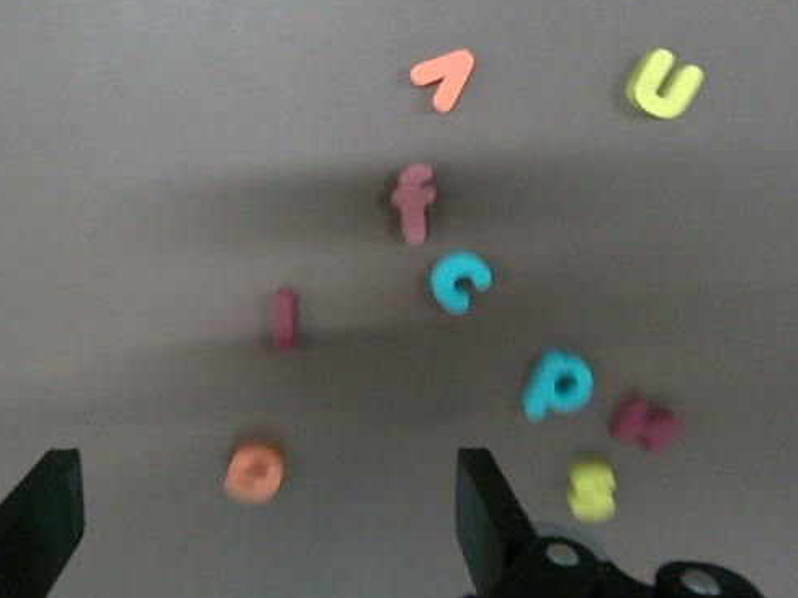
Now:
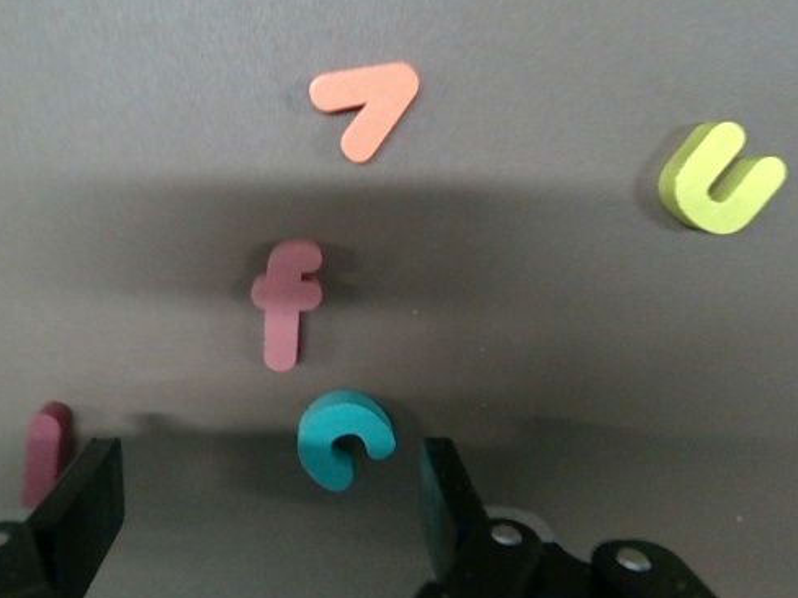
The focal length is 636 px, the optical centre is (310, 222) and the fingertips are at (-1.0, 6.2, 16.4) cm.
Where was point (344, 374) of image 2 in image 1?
[455, 243]
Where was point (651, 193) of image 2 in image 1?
[623, 100]
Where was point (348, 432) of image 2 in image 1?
[462, 276]
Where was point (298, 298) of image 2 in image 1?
[421, 198]
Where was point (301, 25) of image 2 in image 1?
[398, 36]
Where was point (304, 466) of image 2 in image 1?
[438, 301]
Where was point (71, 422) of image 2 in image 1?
[297, 298]
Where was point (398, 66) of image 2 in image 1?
[459, 51]
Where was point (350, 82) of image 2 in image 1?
[434, 66]
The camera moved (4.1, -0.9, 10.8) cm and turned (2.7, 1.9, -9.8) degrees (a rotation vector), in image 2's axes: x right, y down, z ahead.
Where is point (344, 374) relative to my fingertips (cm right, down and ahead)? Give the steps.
Match in image 1: (455, 243)
Lens distortion: small
Corrected for the turn = (455, 243) rotated by (-2.7, -1.9, 9.8) degrees = (425, 295)
Disparity in x = 425 - 344 = 81 px
Pixels from centre = 425 - 310 = 115 px
Depth = (focal length * move right - pixels from centre * move ahead) / disparity = (636 * 4.1 - 115 * 10.8) / 81 = (2607.6 - 1242) / 81 = 1365.6 / 81 = 16.9 cm
Right of the camera = (x - centre x) * depth / focal length = (344 - 310) * 16.9 / 636 = 0.9 cm
Down from the camera = (y - centre y) * depth / focal length = (374 - 222) * 16.9 / 636 = 4.0 cm
From the fingertips = (right, down, depth) - fingertips = (0.9, 4.0, 16.9) - (-1.0, 6.2, 16.4) = (1.9, -2.2, 0.5) cm
If I closed now, would that point be between the fingertips? no
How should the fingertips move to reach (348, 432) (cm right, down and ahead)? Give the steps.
Match in image 1: (462, 276)
Lens distortion: small
Corrected for the turn = (462, 276) rotated by (-2.7, -1.9, 9.8) degrees = (427, 329)
Disparity in y = 329 - 432 = -103 px
Pixels from centre = 329 - 222 = 107 px
Depth = (focal length * move down - pixels from centre * move ahead) / disparity = (636 * (-0.9) - 107 * 10.8) / (-103) = (-572.4 - 1155.6) / (-103) = -1728 / (-103) = 16.8 cm
Right of the camera = (x - centre x) * depth / focal length = (348 - 310) * 16.8 / 636 = 1.0 cm
Down from the camera = (y - centre y) * depth / focal length = (432 - 222) * 16.8 / 636 = 5.5 cm
From the fingertips = (right, down, depth) - fingertips = (1.0, 5.5, 16.8) - (-1.0, 6.2, 16.4) = (2.0, -0.7, 0.4) cm
If I closed now, would that point be between the fingertips? maybe
